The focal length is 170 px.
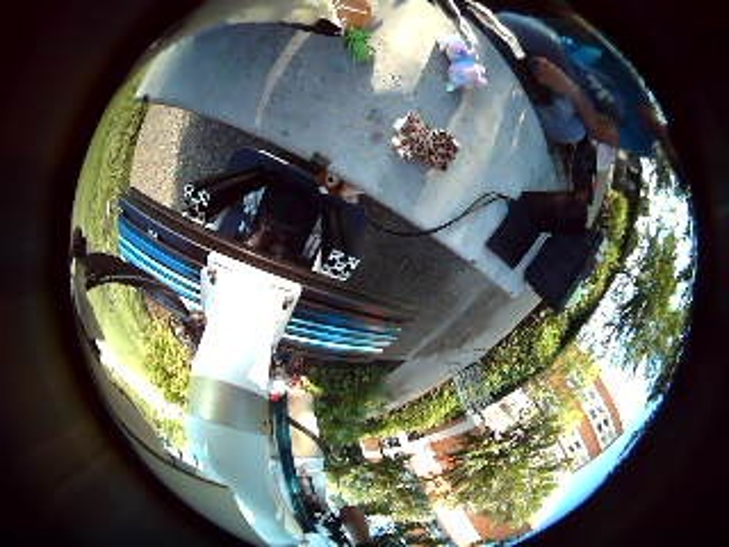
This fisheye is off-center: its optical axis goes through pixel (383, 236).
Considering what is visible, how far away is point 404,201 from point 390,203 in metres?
0.04

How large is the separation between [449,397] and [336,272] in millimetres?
5301

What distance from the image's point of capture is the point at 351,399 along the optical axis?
4.812 feet

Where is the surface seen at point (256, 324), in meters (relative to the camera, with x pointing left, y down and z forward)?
(0.185, 0.107, 0.209)

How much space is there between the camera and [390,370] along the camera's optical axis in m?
2.18

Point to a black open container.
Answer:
[263, 217]

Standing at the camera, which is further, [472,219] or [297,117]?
[472,219]

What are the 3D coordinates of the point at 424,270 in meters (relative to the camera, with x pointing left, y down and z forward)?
(-0.339, 0.130, 1.277)

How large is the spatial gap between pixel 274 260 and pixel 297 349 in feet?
0.62

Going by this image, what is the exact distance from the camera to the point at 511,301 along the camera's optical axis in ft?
7.35

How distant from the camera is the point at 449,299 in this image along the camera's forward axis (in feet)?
5.23

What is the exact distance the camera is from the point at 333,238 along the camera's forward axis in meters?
0.29

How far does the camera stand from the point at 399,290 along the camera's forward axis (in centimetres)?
132.2

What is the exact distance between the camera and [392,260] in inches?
45.43

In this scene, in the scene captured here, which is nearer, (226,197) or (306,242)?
(226,197)

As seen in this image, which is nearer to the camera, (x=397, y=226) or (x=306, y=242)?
(x=306, y=242)

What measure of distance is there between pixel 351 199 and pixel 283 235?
0.23 m

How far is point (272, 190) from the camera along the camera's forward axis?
1.490 feet

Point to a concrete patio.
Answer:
(297, 92)
